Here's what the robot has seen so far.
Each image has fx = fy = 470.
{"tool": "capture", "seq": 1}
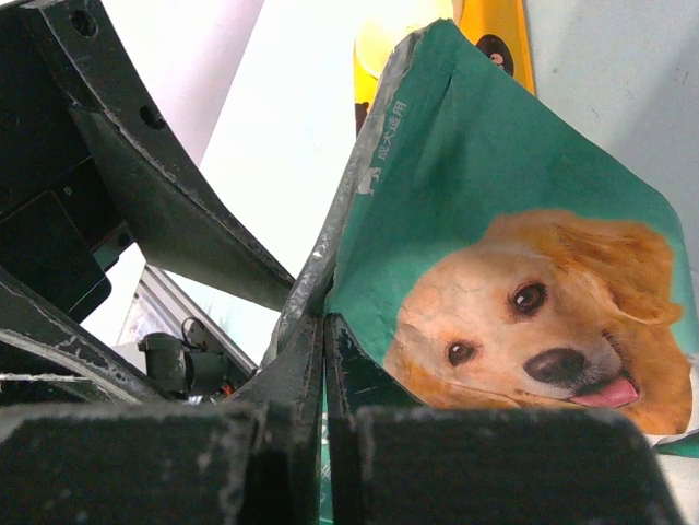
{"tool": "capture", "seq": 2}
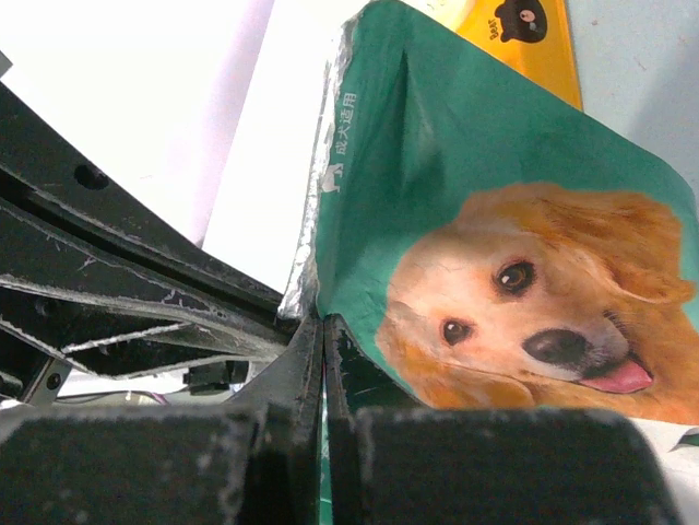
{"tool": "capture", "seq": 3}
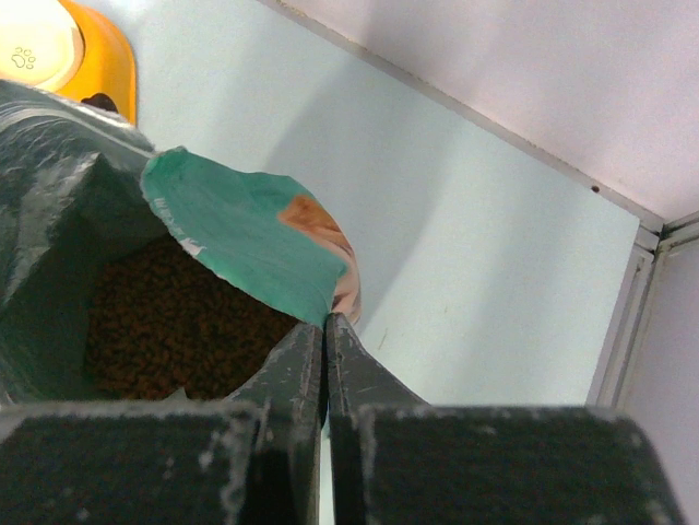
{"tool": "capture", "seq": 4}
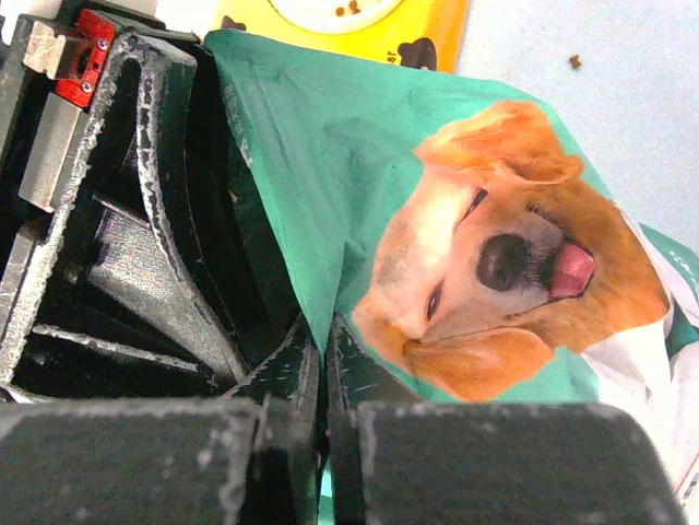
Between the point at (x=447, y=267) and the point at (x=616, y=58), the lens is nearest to the point at (x=447, y=267).
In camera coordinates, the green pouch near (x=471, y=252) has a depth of 0.163m.
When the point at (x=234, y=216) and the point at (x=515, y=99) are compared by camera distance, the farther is the point at (x=515, y=99).
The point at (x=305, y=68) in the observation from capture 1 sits 0.682m from the camera.
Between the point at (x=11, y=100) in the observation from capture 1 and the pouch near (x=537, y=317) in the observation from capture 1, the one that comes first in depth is the point at (x=11, y=100) in the observation from capture 1.
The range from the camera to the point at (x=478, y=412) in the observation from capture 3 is 0.035m.
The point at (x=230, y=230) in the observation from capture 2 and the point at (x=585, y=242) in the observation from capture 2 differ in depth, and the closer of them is the point at (x=585, y=242) in the observation from capture 2.
